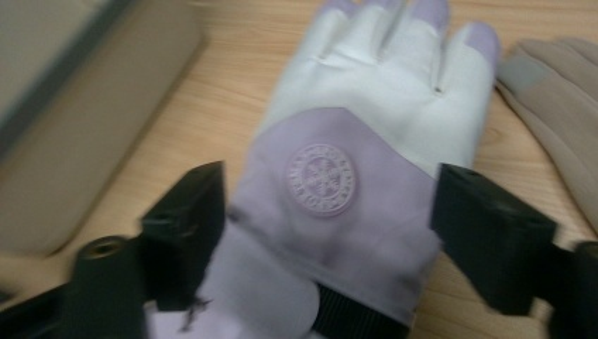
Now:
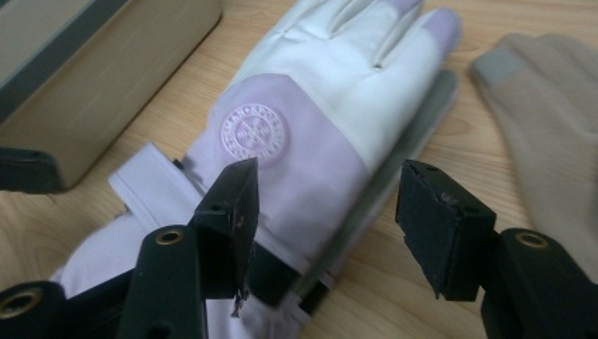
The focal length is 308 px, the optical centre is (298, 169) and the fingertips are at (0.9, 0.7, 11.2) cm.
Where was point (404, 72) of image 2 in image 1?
[466, 95]
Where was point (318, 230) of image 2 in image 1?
[421, 279]
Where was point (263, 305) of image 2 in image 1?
out of view
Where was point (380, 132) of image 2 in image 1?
[459, 161]
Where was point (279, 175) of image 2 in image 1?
[356, 219]
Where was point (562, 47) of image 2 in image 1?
[577, 50]
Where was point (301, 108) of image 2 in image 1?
[364, 142]
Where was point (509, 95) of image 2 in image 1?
[540, 101]
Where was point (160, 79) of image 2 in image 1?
[148, 113]
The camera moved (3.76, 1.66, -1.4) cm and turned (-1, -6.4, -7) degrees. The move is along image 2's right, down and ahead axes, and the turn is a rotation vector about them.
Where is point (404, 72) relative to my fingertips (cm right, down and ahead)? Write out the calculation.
In image 1: (466, 95)
Lens distortion: small
With the camera's turn undone = (466, 95) rotated by (1, 6.4, 7) degrees = (523, 109)
Parallax in x = 523 - 404 = 119 px
Pixels from centre = 523 - 298 = 225 px
Depth = (focal length * move right - pixels from centre * move ahead) / parallax = (308 * 3.76 - 225 * (-1.4)) / 119 = (1158.08 - (-315)) / 119 = 1473.08 / 119 = 12.4 cm
Right of the camera = (x - centre x) * depth / focal length = (404 - 298) * 12.4 / 308 = 4.3 cm
Down from the camera = (y - centre y) * depth / focal length = (72 - 169) * 12.4 / 308 = -3.9 cm
From the fingertips = (right, down, depth) - fingertips = (4.3, -3.9, 12.4) - (0.9, 0.7, 11.2) = (3.4, -4.6, 1.2) cm
Between the fingers? no
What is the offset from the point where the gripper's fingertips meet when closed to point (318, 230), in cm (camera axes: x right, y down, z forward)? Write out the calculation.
In image 1: (421, 279)
Lens distortion: small
With the camera's turn undone = (421, 279) rotated by (1, 6.4, 7) degrees = (447, 295)
Parallax in x = 447 - 318 = 129 px
Pixels from centre = 447 - 298 = 149 px
Depth = (focal length * move right - pixels from centre * move ahead) / parallax = (308 * 3.76 - 149 * (-1.4)) / 129 = (1158.08 - (-208.6)) / 129 = 1366.68 / 129 = 10.6 cm
Right of the camera = (x - centre x) * depth / focal length = (318 - 298) * 10.6 / 308 = 0.7 cm
Down from the camera = (y - centre y) * depth / focal length = (230 - 169) * 10.6 / 308 = 2.1 cm
From the fingertips = (right, down, depth) - fingertips = (0.7, 2.1, 10.6) - (0.9, 0.7, 11.2) = (-0.2, 1.4, -0.6) cm
Between the fingers? maybe
